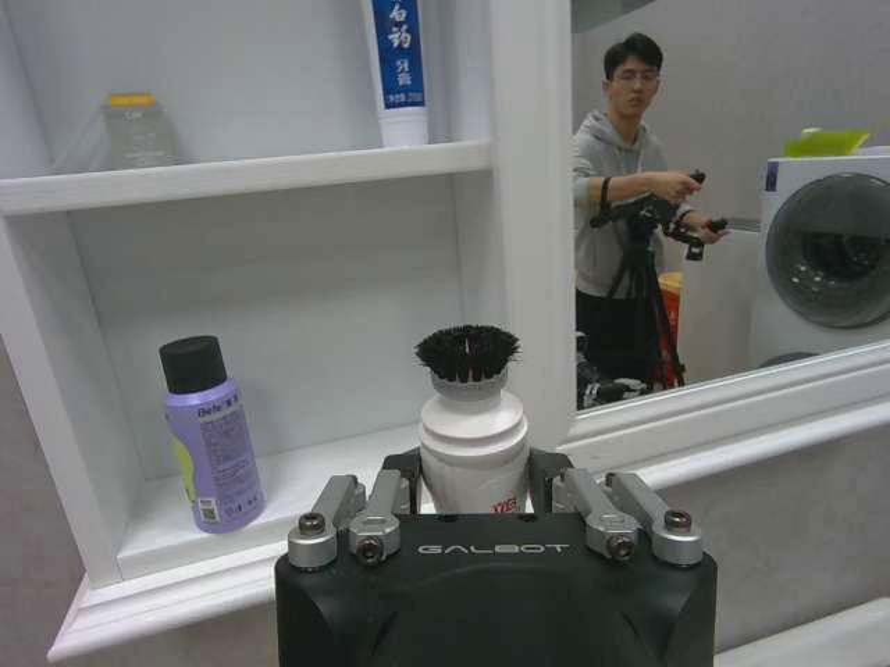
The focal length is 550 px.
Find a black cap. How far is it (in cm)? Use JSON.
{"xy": [192, 364], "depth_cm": 32.9}
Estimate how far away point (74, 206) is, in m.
0.29
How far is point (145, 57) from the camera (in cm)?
34.6
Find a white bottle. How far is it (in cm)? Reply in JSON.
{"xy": [474, 427], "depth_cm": 19.0}
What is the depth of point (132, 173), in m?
0.29
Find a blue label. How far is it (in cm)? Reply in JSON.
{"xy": [409, 93], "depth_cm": 36.3}
